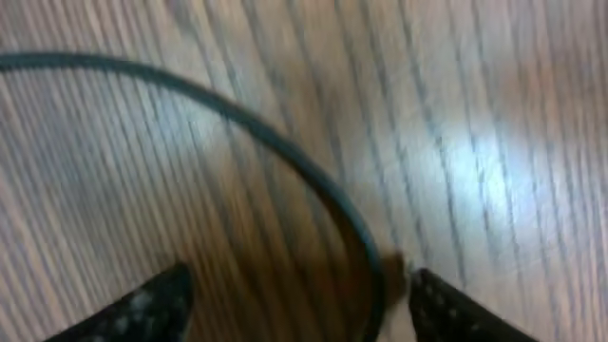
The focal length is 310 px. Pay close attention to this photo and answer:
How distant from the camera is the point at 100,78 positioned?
8.5 cm

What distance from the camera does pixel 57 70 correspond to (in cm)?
8.4

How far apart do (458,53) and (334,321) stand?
0.296ft

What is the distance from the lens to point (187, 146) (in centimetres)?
8.9

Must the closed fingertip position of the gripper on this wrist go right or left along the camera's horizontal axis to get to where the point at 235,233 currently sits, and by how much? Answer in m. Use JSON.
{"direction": "left", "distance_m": 0.020}

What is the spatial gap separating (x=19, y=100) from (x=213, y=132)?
0.177 feet

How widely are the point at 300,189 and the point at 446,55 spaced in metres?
0.06

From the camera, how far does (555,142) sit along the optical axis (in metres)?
0.09

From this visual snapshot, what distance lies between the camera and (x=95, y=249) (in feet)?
0.31

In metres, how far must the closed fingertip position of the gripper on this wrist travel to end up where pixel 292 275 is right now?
0.004

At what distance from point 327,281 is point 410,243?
2.9 cm

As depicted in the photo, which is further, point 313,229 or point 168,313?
point 313,229

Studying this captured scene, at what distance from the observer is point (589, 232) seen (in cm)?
9.9

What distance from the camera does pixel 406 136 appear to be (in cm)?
9.1

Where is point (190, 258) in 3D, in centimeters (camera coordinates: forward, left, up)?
(9.5, 3.5, -2.7)

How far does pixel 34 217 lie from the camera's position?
0.297ft

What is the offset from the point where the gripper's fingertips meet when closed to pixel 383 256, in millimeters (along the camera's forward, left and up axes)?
(2, -26, 7)

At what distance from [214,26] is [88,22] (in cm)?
3.4

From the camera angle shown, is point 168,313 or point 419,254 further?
point 419,254

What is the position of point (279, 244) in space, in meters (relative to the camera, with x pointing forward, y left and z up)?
(0.095, 0.008, -0.023)

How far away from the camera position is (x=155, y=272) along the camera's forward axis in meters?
0.10

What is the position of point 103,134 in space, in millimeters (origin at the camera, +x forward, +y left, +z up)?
(87, 58, 11)

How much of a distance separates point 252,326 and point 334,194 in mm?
51
